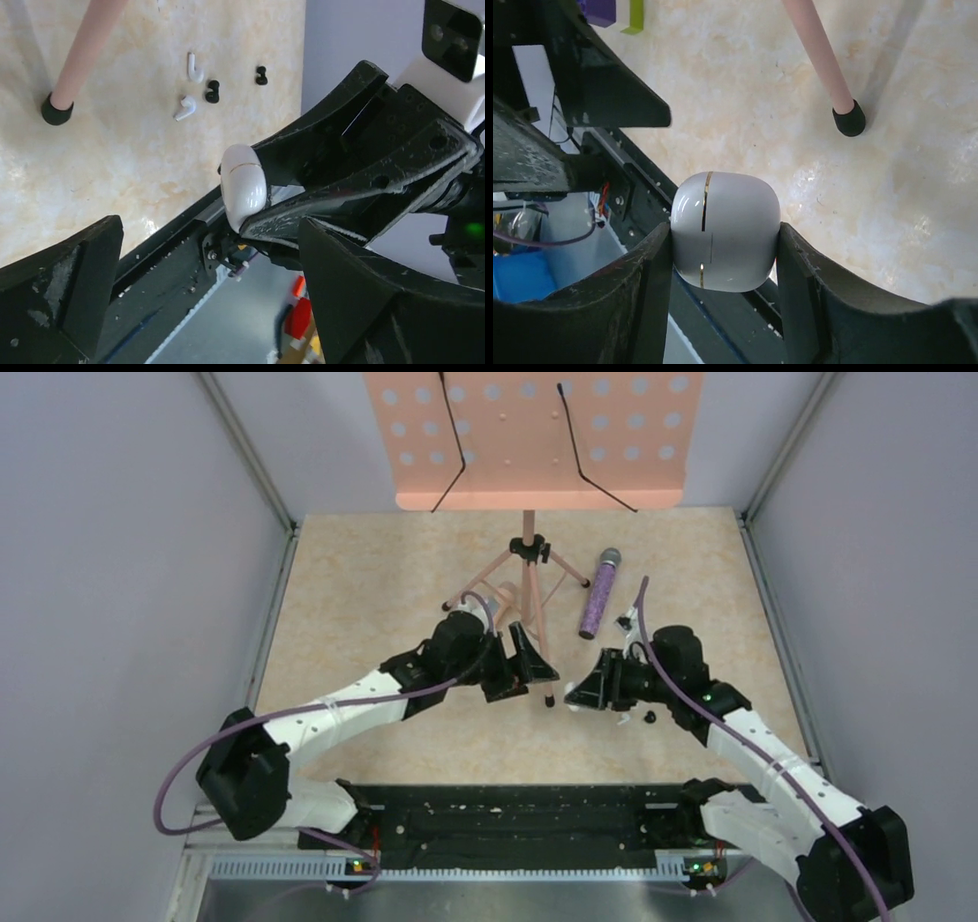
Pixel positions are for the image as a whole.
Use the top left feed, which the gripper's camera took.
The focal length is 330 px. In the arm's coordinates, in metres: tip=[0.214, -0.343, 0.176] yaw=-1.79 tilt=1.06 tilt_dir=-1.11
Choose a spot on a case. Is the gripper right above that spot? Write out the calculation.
Case: pixel (243, 187)
Where the gripper would land: (30, 171)
Offset right in the picture ~ 0.041 m
Offset up in the picture ~ 0.006 m, ignoring height (the point only appears below the landing spot because of the viewpoint)
Picture right, in the arm's axes = (cos(yaw), sin(yaw)) = (cos(-1.79), sin(-1.79)) = (-0.217, -0.976)
Picture up, in the arm's axes = (-sin(yaw), cos(yaw)) = (0.976, -0.217)
Move = offset right * picture right + offset up * picture up = 0.041 * (-0.217, -0.976) + 0.006 * (0.976, -0.217) = (-0.003, -0.041) m
New position = tip + move = (0.214, -0.343) + (-0.003, -0.041) = (0.211, -0.384) m
Distance to move = sqrt((-0.003)**2 + (-0.041)**2) = 0.041 m
Lined up (within 0.02 m)? 0.041 >= 0.02, so no
